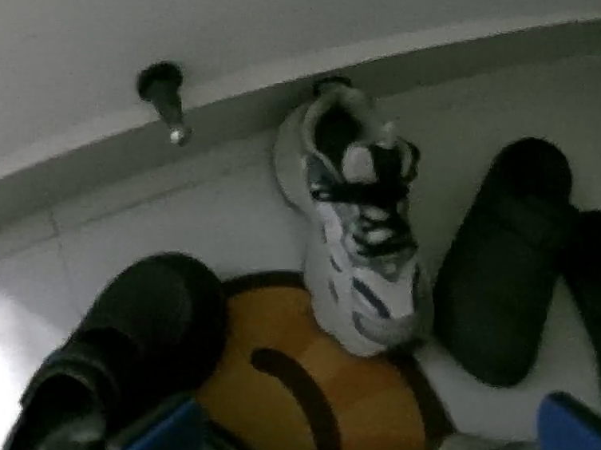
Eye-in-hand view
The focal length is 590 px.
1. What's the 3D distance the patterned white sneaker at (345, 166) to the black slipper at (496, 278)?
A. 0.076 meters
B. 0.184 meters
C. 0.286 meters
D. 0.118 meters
B. 0.184 meters
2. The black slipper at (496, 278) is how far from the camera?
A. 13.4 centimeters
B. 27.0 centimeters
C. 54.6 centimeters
C. 54.6 centimeters
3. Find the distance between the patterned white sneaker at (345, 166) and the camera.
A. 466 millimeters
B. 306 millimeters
A. 466 millimeters
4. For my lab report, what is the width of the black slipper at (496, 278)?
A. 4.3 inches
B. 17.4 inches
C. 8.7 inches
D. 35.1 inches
A. 4.3 inches
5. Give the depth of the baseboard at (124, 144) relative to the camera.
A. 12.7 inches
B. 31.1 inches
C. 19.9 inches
C. 19.9 inches
